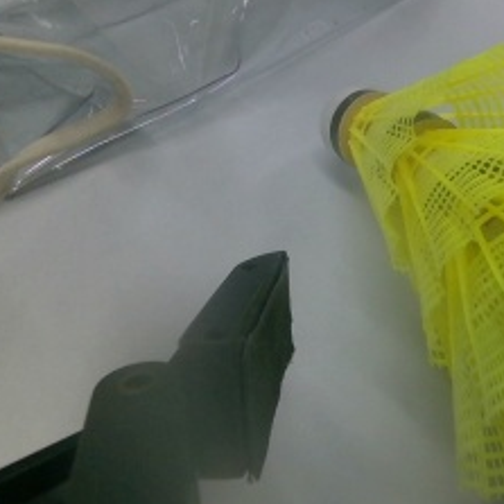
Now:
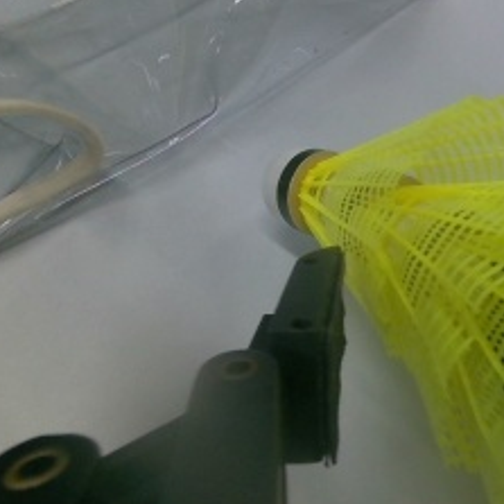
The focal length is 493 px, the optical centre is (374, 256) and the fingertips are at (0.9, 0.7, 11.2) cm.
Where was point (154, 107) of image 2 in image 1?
[181, 66]
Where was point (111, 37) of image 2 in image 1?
[150, 0]
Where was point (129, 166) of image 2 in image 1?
[152, 118]
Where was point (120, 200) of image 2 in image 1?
[144, 149]
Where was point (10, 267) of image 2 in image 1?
[40, 203]
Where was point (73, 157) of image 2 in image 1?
[103, 107]
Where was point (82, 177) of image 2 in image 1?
[109, 126]
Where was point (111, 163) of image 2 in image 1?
[135, 116]
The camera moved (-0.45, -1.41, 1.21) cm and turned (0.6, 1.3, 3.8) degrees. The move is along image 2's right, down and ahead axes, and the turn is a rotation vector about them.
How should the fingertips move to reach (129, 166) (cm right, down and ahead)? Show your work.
In image 1: (152, 118)
Lens distortion: small
Without the rotation = (152, 118) rotated by (-0.6, -1.3, -3.8) degrees = (130, 138)
Disparity in y = 138 - 166 = -28 px
Pixels from centre = 138 - 256 = -118 px
Depth = (focal length * move down - pixels from centre * move ahead) / disparity = (493 * (-1.41) - (-118) * 1.21) / (-28) = (-695.13 - (-142.78)) / (-28) = -552.35 / (-28) = 19.7 cm
Right of the camera = (x - centre x) * depth / focal length = (129 - 374) * 19.7 / 493 = -9.8 cm
Down from the camera = (y - centre y) * depth / focal length = (166 - 256) * 19.7 / 493 = -3.6 cm
From the fingertips = (right, down, depth) - fingertips = (-9.8, -3.6, 19.7) - (0.9, 0.7, 11.2) = (-10.7, -4.3, 8.5) cm
Would the fingertips close on that exact spot? no
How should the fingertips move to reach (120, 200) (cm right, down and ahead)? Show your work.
In image 1: (144, 149)
Lens distortion: small
Without the rotation = (144, 149) rotated by (-0.6, -1.3, -3.8) degrees = (124, 169)
Disparity in y = 169 - 200 = -31 px
Pixels from centre = 169 - 256 = -87 px
Depth = (focal length * move down - pixels from centre * move ahead) / disparity = (493 * (-1.41) - (-87) * 1.21) / (-31) = (-695.13 - (-105.27)) / (-31) = -589.86 / (-31) = 19.0 cm
Right of the camera = (x - centre x) * depth / focal length = (120 - 374) * 19.0 / 493 = -9.8 cm
Down from the camera = (y - centre y) * depth / focal length = (200 - 256) * 19.0 / 493 = -2.2 cm
From the fingertips = (right, down, depth) - fingertips = (-9.8, -2.2, 19.0) - (0.9, 0.7, 11.2) = (-10.7, -2.9, 7.8) cm
Would the fingertips close on that exact spot? no
